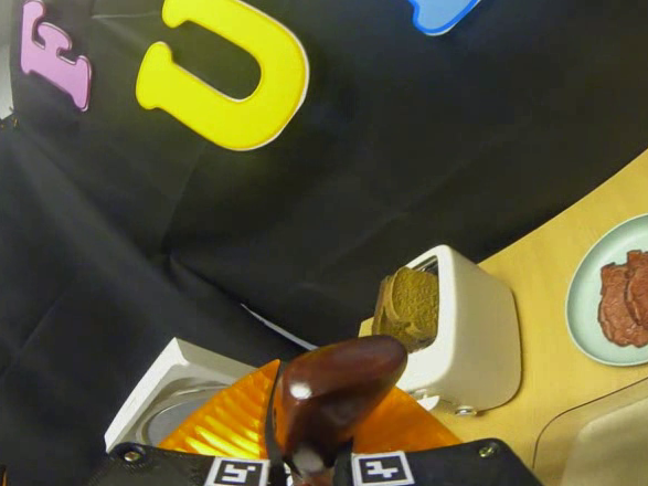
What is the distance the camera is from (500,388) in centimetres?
34.3

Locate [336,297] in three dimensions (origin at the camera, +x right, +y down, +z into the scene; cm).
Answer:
(2.6, 13.2, 74.1)

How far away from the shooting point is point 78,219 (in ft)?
2.381

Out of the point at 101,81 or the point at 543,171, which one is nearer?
the point at 543,171

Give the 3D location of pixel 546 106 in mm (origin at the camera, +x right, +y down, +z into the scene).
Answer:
(278, -179, 340)

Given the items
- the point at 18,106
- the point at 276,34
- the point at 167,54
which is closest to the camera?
the point at 276,34

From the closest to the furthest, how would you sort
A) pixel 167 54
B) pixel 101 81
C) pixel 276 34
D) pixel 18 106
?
pixel 276 34 < pixel 167 54 < pixel 101 81 < pixel 18 106

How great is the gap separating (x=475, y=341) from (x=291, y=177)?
0.380 metres

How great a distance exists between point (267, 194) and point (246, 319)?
430mm

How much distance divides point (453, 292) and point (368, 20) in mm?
365

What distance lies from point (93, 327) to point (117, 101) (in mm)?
673

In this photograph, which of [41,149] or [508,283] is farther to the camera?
[41,149]

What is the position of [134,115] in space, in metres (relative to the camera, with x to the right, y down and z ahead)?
(-0.348, -0.259, 0.540)

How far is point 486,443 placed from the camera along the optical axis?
0.072 metres

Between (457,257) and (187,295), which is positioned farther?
(187,295)

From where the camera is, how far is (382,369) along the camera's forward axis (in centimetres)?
7.6

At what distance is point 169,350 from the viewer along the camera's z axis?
26.8cm

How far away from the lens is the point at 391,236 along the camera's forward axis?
582 mm

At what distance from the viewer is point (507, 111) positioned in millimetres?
365

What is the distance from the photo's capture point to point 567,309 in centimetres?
35.1

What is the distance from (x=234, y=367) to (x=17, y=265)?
0.895m

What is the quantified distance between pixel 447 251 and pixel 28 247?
1.070 m

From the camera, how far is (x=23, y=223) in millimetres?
731
